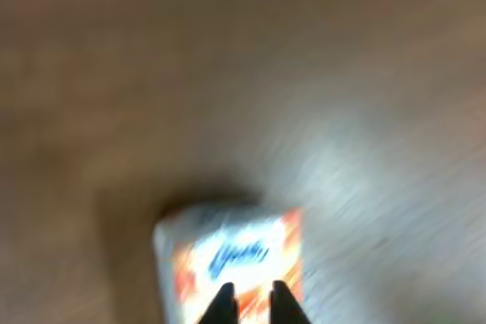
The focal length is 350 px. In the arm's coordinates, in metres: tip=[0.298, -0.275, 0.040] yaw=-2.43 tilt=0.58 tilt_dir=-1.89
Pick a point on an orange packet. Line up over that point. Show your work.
Orange packet: pixel (225, 250)
Going straight down, the gripper lands at: (214, 263)
Offset right in the picture ≈ 0.005 m
Offset up in the picture ≈ 0.004 m
Picture right, in the arm's axes = (cos(yaw), sin(yaw)) = (cos(-2.43), sin(-2.43)) = (-0.757, -0.653)
Picture up, in the arm's axes = (-sin(yaw), cos(yaw)) = (0.653, -0.757)
Move = offset right × picture right + offset up × picture up = 0.005 × (-0.757, -0.653) + 0.004 × (0.653, -0.757) = (-0.001, -0.006) m
New position = tip + move = (0.298, -0.275) + (-0.001, -0.006) = (0.297, -0.281) m
Length of the move = √((-0.001)² + (-0.006)²) = 0.006 m
Lined up already (within 0.02 m)? 0.006 < 0.02, so yes
